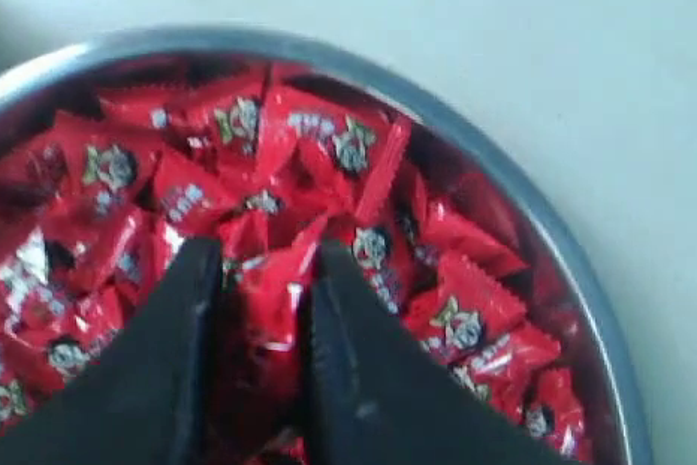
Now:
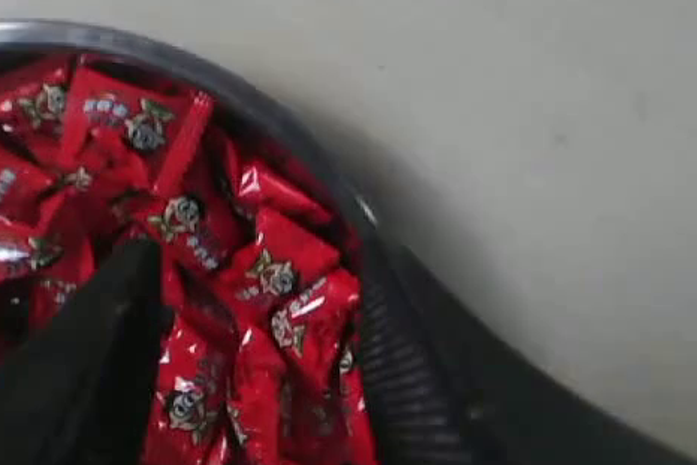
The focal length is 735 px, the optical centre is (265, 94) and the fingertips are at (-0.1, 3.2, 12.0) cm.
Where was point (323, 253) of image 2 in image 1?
[510, 306]
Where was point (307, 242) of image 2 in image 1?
[494, 293]
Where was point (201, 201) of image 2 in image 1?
[388, 236]
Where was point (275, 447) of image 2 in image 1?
out of view
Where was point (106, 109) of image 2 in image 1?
[315, 124]
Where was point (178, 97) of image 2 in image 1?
[379, 121]
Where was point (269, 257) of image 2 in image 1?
[457, 305]
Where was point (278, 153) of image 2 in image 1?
[474, 189]
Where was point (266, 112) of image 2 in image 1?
[471, 143]
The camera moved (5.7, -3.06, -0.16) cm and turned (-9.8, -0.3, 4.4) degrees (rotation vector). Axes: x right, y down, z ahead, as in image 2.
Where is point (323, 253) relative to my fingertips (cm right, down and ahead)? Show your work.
Same point in image 1: (510, 306)
Lens distortion: small
With the camera's turn undone = (510, 306) rotated by (9.8, 0.3, -4.4) degrees = (517, 157)
Shift in x = 517 - 323 = 194 px
Pixels from centre = 517 - 265 = 252 px
Depth = (focal length × move right - pixels from centre × move ahead) / shift = (735 × 5.7 - 252 × (-0.16)) / 194 = (4189.5 - (-40.32)) / 194 = 4229.82 / 194 = 21.8 cm
Right of the camera = (x - centre x) × depth / focal length = (323 - 265) × 21.8 / 735 = 1.7 cm
Down from the camera = (y - centre y) × depth / focal length = (253 - 94) × 21.8 / 735 = 4.7 cm
Offset = (right, down, depth) - fingertips = (1.7, 4.7, 21.8) - (-0.1, 3.2, 12.0) = (1.8, 1.5, 9.8) cm
If I closed now, would that point be between the fingertips? no
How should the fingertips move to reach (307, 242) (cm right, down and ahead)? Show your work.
Same point in image 1: (494, 293)
Lens distortion: small
With the camera's turn undone = (494, 293) rotated by (9.8, 0.3, -4.4) degrees = (501, 146)
Shift in x = 501 - 307 = 194 px
Pixels from centre = 501 - 265 = 236 px
Depth = (focal length × move right - pixels from centre × move ahead) / shift = (735 × 5.7 - 236 × (-0.16)) / 194 = (4189.5 - (-37.76)) / 194 = 4227.26 / 194 = 21.8 cm
Right of the camera = (x - centre x) × depth / focal length = (307 - 265) × 21.8 / 735 = 1.2 cm
Down from the camera = (y - centre y) × depth / focal length = (242 - 94) × 21.8 / 735 = 4.4 cm
Offset = (right, down, depth) - fingertips = (1.2, 4.4, 21.8) - (-0.1, 3.2, 12.0) = (1.3, 1.2, 9.8) cm
If I closed now, would that point be between the fingertips? no
